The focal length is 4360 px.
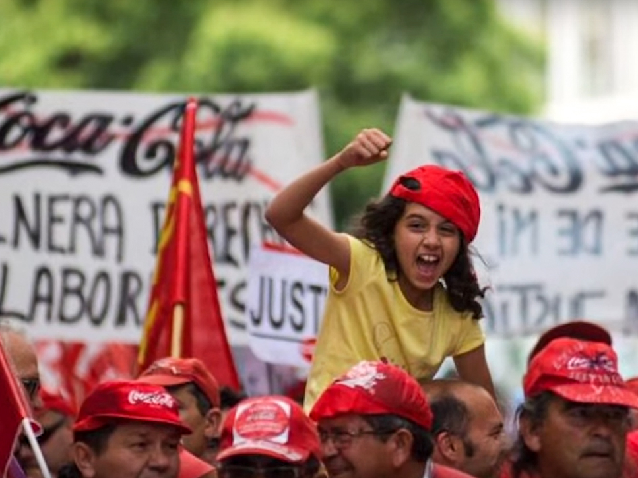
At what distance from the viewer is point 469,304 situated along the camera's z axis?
13.1m

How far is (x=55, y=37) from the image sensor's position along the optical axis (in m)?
48.0

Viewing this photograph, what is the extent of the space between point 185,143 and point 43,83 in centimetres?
3024

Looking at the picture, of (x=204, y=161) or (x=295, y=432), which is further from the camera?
(x=204, y=161)

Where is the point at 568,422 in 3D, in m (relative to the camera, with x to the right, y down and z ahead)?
(0.72, 0.53, 12.62)

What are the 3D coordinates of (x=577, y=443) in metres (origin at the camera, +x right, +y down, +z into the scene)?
(0.74, 0.59, 12.56)

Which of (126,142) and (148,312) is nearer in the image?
(148,312)

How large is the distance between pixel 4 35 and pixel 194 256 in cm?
3214

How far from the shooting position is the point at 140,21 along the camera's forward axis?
48.4m

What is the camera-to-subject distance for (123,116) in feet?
62.4

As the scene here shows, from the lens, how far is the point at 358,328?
13.0m

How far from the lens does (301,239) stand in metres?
12.8

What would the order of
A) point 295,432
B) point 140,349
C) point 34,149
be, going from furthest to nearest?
point 34,149
point 140,349
point 295,432

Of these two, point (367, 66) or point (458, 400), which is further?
point (367, 66)

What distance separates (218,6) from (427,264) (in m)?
34.9

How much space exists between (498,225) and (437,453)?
23.3ft

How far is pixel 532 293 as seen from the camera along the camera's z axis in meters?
19.4

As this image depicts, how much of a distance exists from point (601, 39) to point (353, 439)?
56.9 meters

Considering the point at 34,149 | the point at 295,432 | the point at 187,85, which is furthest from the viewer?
the point at 187,85

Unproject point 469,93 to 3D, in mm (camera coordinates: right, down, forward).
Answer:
(1602, -1553, 46469)

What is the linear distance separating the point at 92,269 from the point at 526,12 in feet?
163

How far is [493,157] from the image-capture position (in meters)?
19.9

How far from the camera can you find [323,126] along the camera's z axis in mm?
44639
